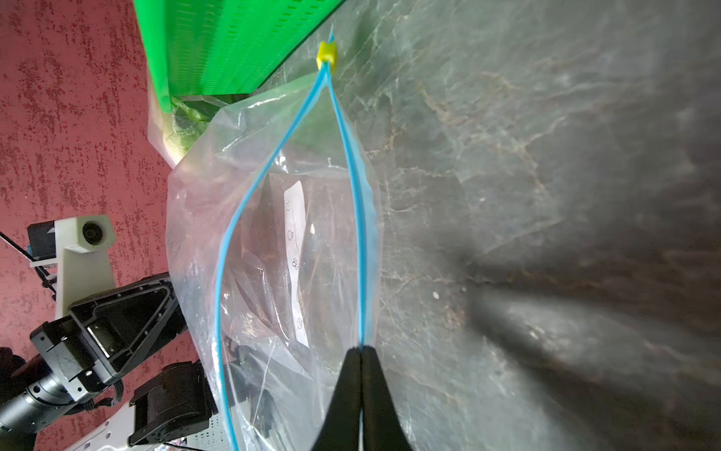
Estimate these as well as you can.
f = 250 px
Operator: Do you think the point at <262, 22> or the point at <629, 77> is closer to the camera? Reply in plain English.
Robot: That would be the point at <629, 77>.
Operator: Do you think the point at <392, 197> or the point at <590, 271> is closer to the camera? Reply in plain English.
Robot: That would be the point at <590, 271>.
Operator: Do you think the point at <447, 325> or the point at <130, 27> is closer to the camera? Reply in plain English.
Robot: That would be the point at <447, 325>.
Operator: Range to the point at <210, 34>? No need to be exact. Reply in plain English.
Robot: It's 15 centimetres away.
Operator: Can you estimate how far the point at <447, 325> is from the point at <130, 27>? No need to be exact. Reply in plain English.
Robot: approx 80 centimetres
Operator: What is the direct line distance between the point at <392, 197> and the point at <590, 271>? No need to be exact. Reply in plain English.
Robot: Looks like 8 centimetres.
